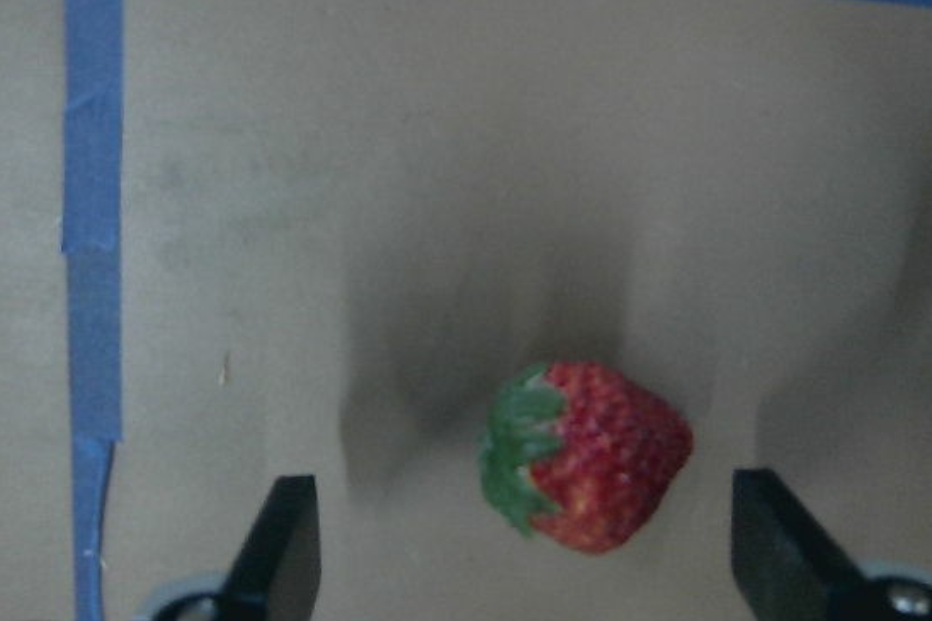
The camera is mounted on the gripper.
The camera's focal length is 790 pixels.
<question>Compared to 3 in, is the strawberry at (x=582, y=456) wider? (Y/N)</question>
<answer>N</answer>
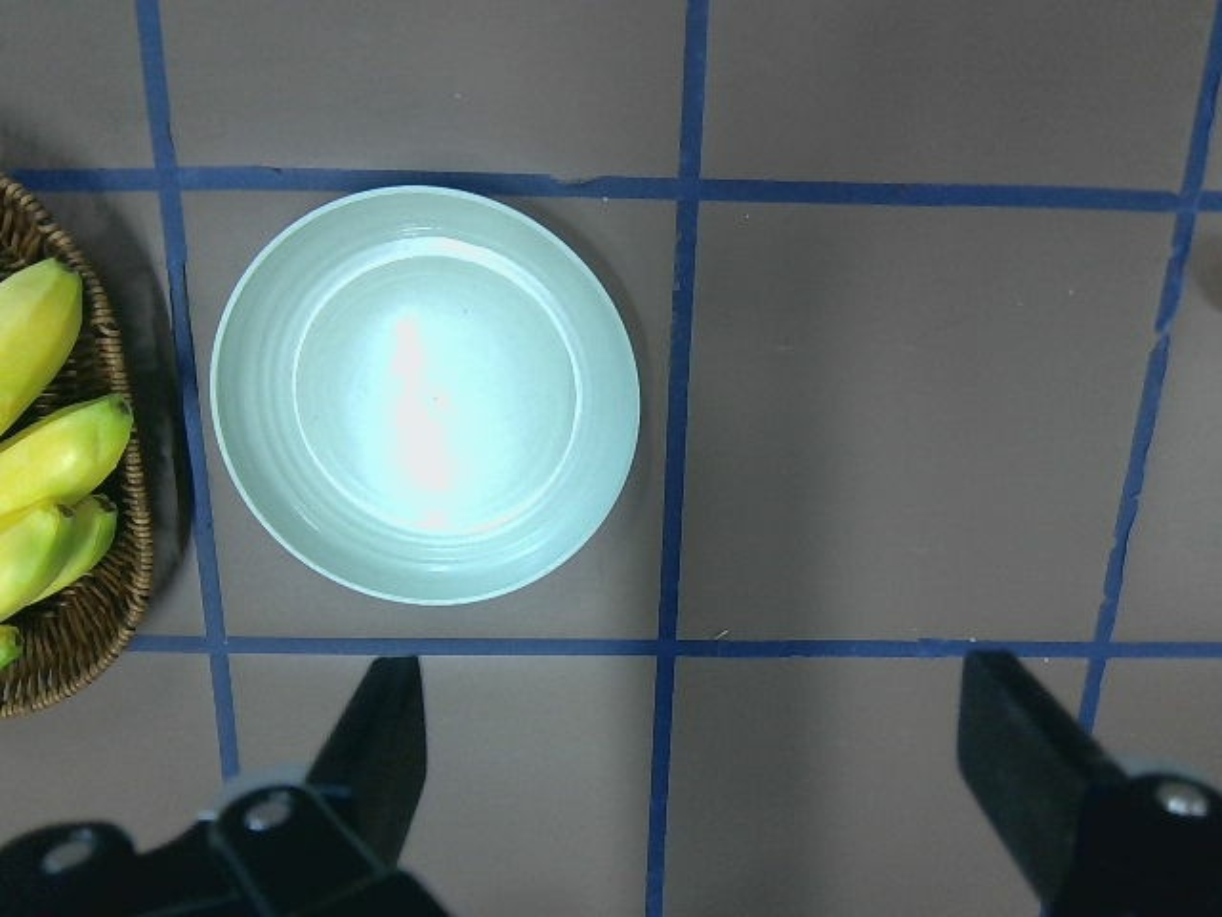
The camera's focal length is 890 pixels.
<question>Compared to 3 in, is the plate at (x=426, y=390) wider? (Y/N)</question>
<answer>Y</answer>
